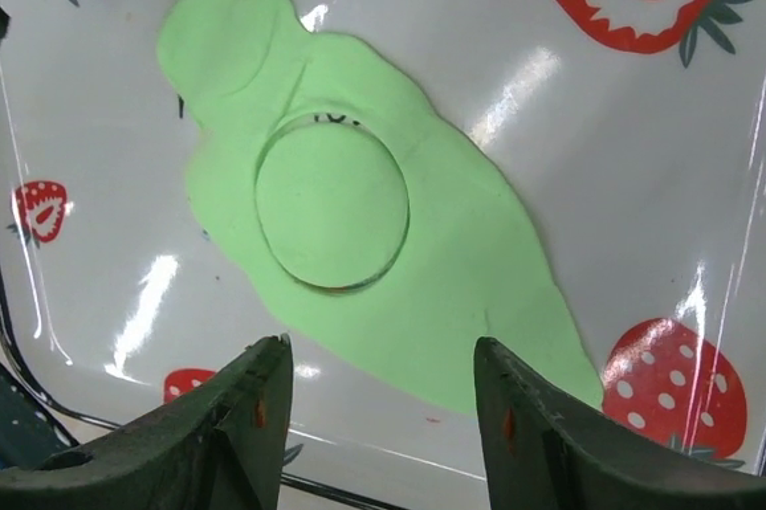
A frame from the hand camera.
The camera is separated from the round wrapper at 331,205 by 220 millimeters.
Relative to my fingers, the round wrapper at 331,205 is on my left.
